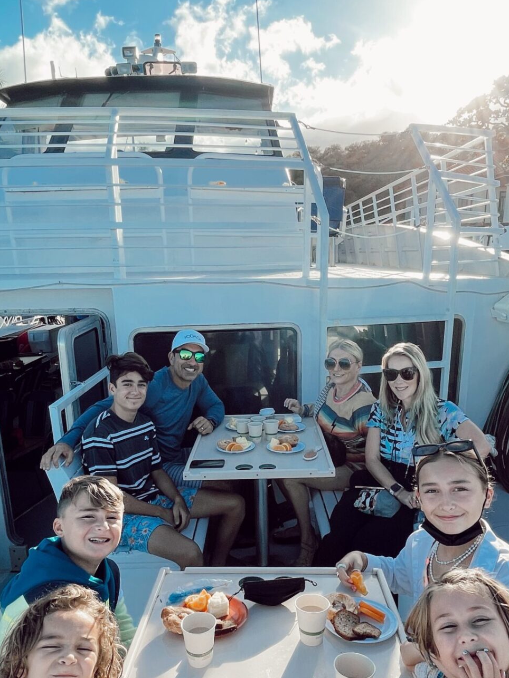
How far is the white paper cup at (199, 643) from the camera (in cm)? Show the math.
Opposite edges: (199, 611), (199, 668)
Actual span ≈ 19.6 cm
Span in pixels = 668 - 611 = 57 px
Focal length ≈ 570 px
Depth = focal length * actual span / span in pixels = 570 * 19.6 / 57 = 196.0 cm
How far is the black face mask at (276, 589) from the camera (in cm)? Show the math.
Opposite edges: (239, 586), (305, 586)
Actual span ≈ 27.0 cm
Span in pixels = 305 - 239 = 66 px
Depth = focal length * actual span / span in pixels = 570 * 27.0 / 66 = 233.2 cm
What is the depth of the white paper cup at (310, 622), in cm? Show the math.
Opposite edges: (312, 593), (312, 645)
Actual span ≈ 19.1 cm
Span in pixels = 645 - 593 = 52 px
Depth = focal length * actual span / span in pixels = 570 * 19.1 / 52 = 209.4 cm
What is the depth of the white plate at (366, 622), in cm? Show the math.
Opposite edges: (328, 613), (396, 631)
Actual span ≈ 26.1 cm
Span in pixels = sqrt((396 - 328)^2 + (631 - 613)^2) = 70 px
Depth = focal length * actual span / span in pixels = 570 * 26.1 / 70 = 212.5 cm
